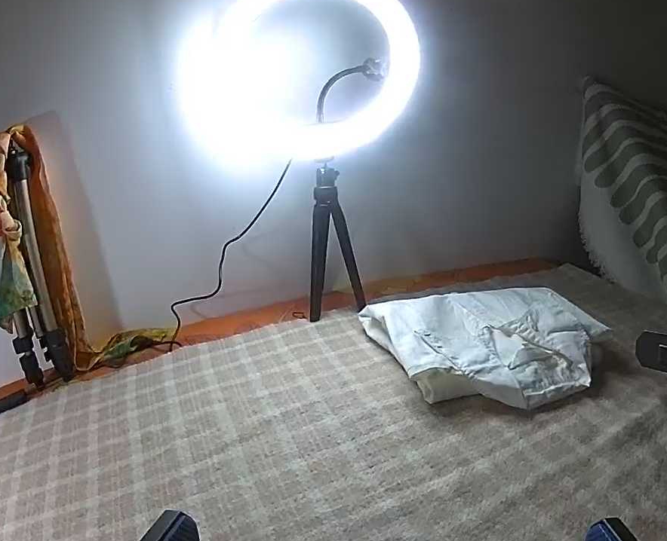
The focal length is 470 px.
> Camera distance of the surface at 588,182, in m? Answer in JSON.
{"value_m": 0.833}
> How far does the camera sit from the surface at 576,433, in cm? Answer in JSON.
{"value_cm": 38.5}
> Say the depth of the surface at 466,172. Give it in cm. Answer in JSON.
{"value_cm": 77.9}
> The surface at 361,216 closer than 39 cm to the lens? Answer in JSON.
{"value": false}
